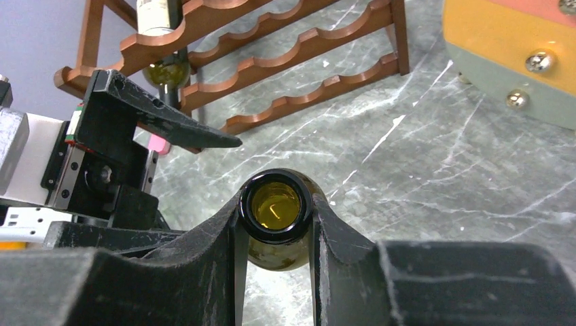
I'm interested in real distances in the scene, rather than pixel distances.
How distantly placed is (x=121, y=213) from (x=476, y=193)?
0.410 metres

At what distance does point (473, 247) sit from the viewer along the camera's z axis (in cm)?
3.3

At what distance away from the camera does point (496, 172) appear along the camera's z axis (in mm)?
385

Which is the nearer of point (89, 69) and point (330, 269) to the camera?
point (330, 269)

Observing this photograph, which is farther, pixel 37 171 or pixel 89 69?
pixel 89 69

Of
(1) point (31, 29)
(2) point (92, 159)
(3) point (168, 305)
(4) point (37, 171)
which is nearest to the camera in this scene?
(3) point (168, 305)

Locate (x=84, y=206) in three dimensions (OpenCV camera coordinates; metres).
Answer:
(-0.158, 0.034, 0.221)

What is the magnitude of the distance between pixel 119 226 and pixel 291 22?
20.50 inches

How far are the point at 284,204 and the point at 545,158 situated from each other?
0.389 metres

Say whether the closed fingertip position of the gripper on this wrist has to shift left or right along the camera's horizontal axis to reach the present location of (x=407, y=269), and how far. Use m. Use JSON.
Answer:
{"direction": "right", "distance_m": 0.019}

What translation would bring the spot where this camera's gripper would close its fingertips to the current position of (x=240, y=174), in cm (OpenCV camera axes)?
(-9.1, 0.6, 39.5)

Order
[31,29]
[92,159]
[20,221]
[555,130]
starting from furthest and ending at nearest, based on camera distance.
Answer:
1. [31,29]
2. [20,221]
3. [555,130]
4. [92,159]

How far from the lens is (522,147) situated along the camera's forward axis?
38.2 cm

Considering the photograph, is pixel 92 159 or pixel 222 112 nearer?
pixel 92 159

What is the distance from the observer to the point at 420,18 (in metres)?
0.497

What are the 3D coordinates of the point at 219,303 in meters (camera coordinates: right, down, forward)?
(-0.021, 0.041, 0.085)

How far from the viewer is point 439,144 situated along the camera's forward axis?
424 millimetres

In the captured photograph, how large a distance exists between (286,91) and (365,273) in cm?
53.9

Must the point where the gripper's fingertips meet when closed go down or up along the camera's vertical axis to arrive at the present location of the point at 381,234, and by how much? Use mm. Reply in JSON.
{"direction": "down", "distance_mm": 85}

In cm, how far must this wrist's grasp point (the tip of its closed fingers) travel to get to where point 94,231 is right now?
13.9

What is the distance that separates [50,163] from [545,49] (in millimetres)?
421

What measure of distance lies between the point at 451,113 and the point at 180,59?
42.6 centimetres

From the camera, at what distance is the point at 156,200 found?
276 mm

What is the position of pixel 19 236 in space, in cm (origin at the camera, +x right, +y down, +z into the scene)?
(-37.5, 10.3, 40.0)

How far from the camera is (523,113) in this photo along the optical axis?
0.393 metres

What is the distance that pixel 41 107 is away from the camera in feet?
1.971

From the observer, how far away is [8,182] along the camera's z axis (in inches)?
6.79
